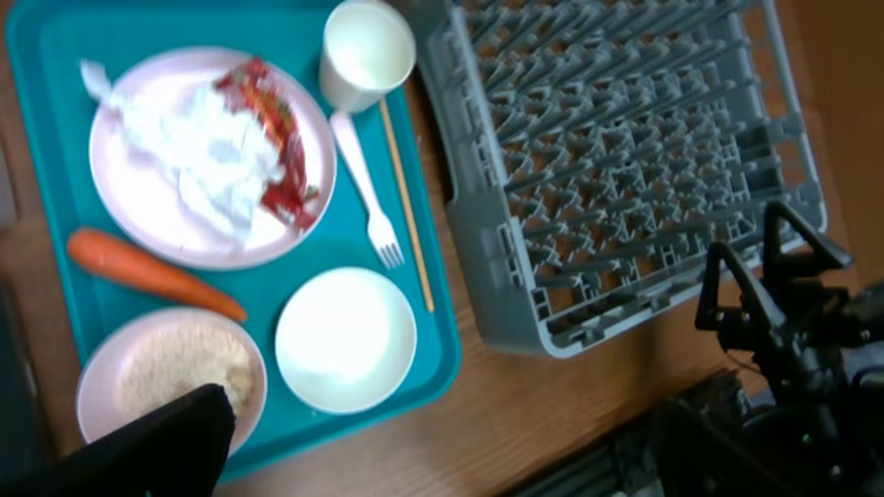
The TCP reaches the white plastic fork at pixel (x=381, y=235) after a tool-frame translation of 6 cm left, 11 cm down and 33 cm forward.
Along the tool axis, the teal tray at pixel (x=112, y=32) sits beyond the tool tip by 33 cm.
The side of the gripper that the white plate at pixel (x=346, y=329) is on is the left.
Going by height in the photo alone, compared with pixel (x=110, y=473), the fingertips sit higher.
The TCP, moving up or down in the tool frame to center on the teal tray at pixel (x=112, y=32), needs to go 7 cm up.
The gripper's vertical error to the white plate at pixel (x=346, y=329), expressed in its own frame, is 18 cm down.
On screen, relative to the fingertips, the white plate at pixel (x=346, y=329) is higher.
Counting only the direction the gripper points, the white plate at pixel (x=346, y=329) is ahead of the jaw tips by 27 cm.
